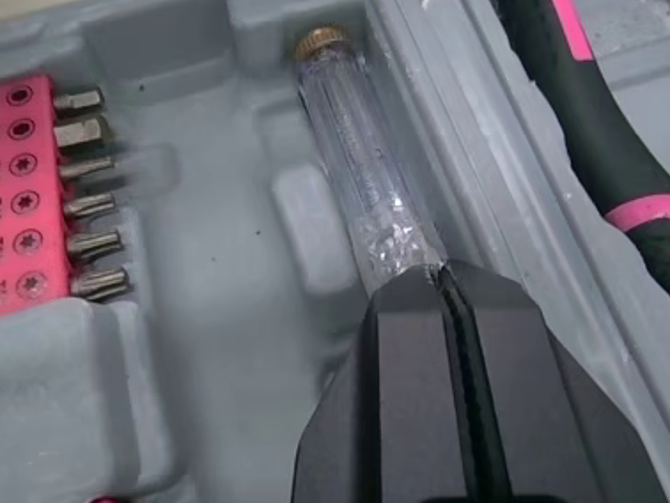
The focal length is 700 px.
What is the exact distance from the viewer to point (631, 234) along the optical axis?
0.358 feet

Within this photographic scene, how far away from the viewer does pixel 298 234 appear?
4.64 inches

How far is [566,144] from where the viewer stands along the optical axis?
11.8 cm

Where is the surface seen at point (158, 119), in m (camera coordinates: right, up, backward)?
(-0.034, 0.026, -0.136)

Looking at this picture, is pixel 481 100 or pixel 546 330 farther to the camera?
pixel 481 100

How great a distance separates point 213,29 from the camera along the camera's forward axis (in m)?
0.137

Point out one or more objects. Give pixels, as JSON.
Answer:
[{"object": "clear-handled driver", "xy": [357, 174]}]

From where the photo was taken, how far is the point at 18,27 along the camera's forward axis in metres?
0.129

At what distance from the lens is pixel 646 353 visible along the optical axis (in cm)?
9.9

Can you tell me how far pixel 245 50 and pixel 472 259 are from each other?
2.42 inches

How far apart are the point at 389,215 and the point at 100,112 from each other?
0.202 ft

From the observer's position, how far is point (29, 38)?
5.07 inches

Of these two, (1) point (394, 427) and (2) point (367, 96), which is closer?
(1) point (394, 427)

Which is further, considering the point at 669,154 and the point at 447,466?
the point at 669,154

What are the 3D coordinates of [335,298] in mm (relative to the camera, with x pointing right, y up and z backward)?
(0, -7, -113)

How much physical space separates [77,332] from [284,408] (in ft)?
0.111

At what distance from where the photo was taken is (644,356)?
0.323 ft

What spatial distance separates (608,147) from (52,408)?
0.097m
